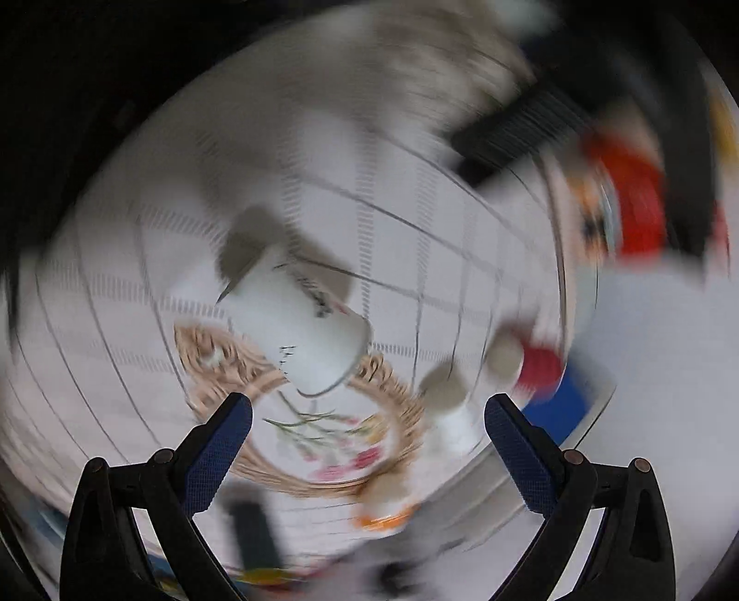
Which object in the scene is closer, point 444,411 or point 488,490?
point 444,411

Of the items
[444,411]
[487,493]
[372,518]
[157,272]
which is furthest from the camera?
[487,493]

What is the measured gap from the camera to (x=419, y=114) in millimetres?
196

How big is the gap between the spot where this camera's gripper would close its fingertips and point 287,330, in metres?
0.06

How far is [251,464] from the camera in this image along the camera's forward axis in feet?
0.91

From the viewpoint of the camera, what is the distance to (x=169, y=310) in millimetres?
182

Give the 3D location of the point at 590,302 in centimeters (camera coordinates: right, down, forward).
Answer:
(48.7, -2.7, 48.1)

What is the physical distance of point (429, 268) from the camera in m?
0.27

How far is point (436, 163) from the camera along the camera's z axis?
0.727 ft

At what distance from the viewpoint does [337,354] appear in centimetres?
16.9

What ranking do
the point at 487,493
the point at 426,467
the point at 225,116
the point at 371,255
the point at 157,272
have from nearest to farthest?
the point at 225,116 < the point at 157,272 < the point at 371,255 < the point at 426,467 < the point at 487,493

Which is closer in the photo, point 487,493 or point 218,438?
point 218,438

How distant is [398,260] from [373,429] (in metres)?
0.21

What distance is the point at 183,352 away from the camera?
199 mm

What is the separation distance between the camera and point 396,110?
0.616ft

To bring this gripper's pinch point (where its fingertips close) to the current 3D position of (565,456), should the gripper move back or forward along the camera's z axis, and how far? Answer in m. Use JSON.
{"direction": "back", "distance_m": 0.067}

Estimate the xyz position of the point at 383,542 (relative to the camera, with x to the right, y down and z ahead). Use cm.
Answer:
(11.7, 164.3, 156.7)

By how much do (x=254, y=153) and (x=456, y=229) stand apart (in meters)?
0.19

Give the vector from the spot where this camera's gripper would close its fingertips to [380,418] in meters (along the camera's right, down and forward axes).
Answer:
(0.016, 0.088, 0.196)

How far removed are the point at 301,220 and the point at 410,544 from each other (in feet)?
7.05

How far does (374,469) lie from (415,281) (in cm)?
27.8

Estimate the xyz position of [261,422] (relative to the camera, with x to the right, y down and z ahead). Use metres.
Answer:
(-0.106, 0.109, 0.259)

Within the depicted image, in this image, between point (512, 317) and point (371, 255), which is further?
point (512, 317)

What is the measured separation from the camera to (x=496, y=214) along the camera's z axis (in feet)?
0.90

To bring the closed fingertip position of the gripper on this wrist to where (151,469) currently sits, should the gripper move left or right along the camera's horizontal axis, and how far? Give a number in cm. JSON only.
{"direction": "left", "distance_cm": 6.1}

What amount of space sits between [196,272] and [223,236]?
0.110ft

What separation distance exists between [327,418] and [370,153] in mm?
258
